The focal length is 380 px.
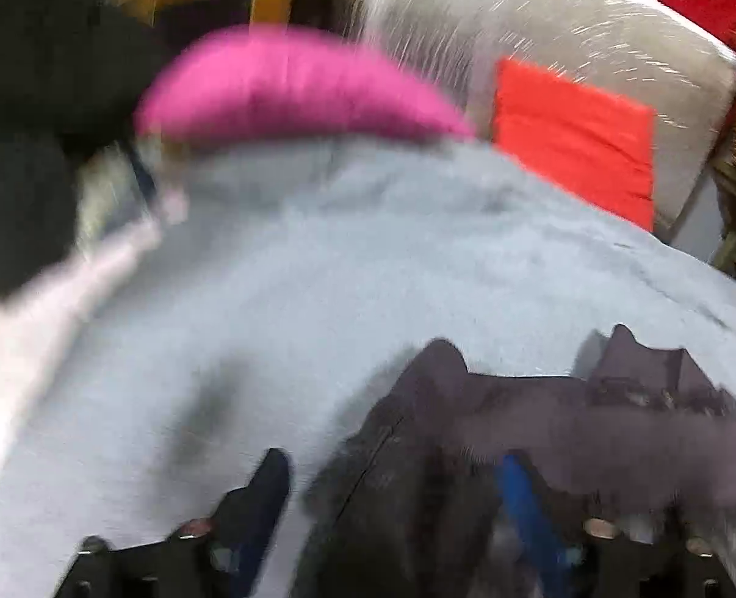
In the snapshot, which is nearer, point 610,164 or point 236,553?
point 236,553

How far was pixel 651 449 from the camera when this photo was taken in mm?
165

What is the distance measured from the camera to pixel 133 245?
0.393 metres

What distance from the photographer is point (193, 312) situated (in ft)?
0.975

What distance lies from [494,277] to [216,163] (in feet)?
1.248

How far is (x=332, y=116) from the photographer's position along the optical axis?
1.348 ft

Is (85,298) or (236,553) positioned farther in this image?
(85,298)

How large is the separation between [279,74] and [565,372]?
41.3 centimetres

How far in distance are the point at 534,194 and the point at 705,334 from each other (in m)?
0.326

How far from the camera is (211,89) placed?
33.8 cm

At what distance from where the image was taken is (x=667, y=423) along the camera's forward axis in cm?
17.9

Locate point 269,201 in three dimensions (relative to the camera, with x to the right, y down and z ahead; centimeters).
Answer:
(-12.8, -12.9, 46.7)

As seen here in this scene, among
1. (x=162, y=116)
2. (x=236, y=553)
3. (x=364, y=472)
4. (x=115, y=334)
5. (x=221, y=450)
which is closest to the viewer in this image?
(x=236, y=553)

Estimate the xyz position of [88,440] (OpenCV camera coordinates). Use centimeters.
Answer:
(-19.9, 8.8, 19.4)

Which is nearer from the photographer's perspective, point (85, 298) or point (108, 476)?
point (108, 476)

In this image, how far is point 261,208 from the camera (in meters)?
0.459

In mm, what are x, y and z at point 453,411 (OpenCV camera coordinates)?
(45, 59, 188)

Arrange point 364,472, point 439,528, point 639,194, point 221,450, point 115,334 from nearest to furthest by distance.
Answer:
point 439,528, point 364,472, point 221,450, point 115,334, point 639,194

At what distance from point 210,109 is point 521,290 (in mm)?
377

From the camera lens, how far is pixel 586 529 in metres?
0.058

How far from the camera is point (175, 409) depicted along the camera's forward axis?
216 millimetres

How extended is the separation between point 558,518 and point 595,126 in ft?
2.895

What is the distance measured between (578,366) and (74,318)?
473mm
